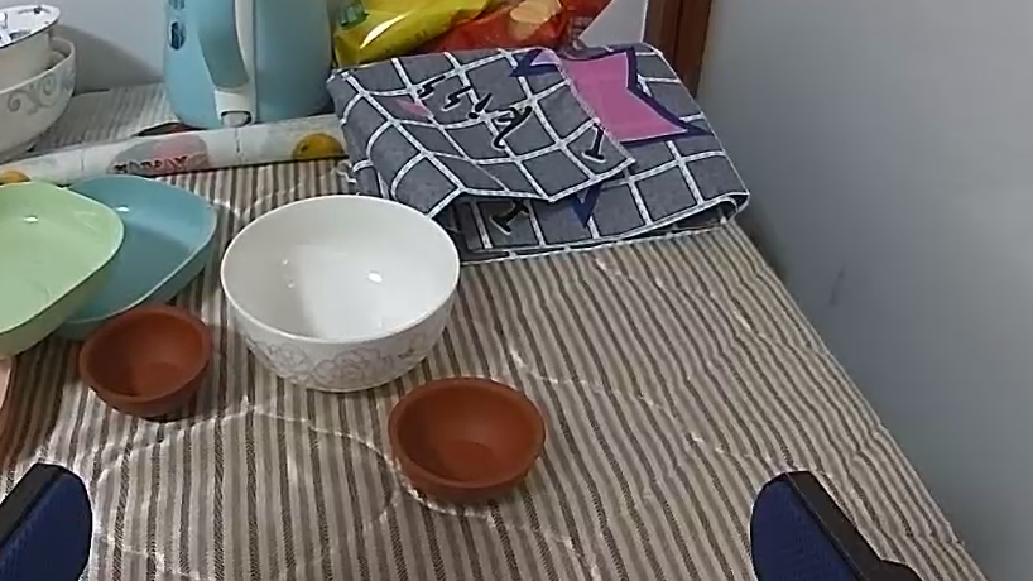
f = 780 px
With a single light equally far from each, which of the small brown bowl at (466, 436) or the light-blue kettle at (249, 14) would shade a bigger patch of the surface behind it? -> The light-blue kettle
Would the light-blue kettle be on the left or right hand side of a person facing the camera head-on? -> Right
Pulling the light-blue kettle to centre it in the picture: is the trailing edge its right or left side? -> Left
